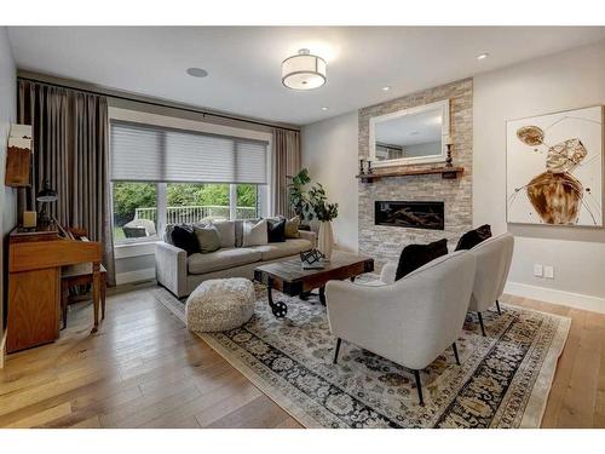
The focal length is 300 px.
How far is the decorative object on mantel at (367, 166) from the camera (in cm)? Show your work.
Opposite edges: (363, 158), (363, 175)
Actual span ≈ 27.5 cm
Span in the image = 175 − 158 = 17 px
Distance from the camera = focal length × actual span ÷ span in the image = 300 × 27.5 ÷ 17 = 485.3 cm
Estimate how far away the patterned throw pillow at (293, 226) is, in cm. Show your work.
Opposite edges: (293, 216), (292, 238)
Actual span ≈ 35.9 cm
Span in the image = √((293 − 292)² + (238 − 216)²) = 22 px
Distance from the camera = focal length × actual span ÷ span in the image = 300 × 35.9 ÷ 22 = 489.5 cm
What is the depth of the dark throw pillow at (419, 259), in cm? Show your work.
Opposite edges: (396, 268), (447, 240)
Actual span ≈ 36.8 cm
Span in the image = √((447 − 396)² + (268 − 240)²) = 58 px
Distance from the camera = focal length × actual span ÷ span in the image = 300 × 36.8 ÷ 58 = 190.3 cm
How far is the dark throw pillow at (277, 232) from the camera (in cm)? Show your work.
Opposite edges: (276, 219), (276, 242)
Actual span ≈ 37.4 cm
Span in the image = 242 − 219 = 23 px
Distance from the camera = focal length × actual span ÷ span in the image = 300 × 37.4 ÷ 23 = 487.8 cm
